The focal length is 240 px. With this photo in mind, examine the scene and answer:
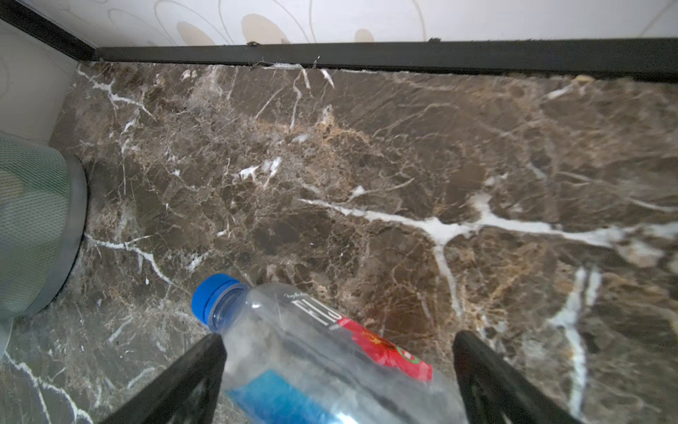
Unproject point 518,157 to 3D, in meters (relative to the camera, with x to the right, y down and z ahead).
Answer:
(0.100, -0.027, 0.132)

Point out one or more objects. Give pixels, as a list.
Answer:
- bottle (311, 359)

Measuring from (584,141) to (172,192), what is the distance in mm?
322

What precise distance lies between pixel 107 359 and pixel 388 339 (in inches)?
11.48

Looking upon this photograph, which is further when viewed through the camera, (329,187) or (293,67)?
(293,67)

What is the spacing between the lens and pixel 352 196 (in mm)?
166

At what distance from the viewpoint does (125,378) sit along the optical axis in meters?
0.226

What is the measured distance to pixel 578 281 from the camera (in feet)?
0.374

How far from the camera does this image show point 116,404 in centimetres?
22.5

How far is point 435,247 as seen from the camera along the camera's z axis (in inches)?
5.54

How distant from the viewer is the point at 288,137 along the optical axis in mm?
197

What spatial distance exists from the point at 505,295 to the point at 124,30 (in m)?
0.526

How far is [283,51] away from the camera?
0.233 metres

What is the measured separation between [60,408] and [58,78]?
481 mm

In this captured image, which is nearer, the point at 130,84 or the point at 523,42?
the point at 523,42

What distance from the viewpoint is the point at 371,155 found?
6.53 inches

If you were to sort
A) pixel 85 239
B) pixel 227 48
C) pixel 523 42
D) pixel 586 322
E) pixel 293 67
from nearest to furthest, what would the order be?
pixel 586 322, pixel 523 42, pixel 293 67, pixel 227 48, pixel 85 239

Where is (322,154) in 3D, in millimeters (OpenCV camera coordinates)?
(-12, -40, 182)
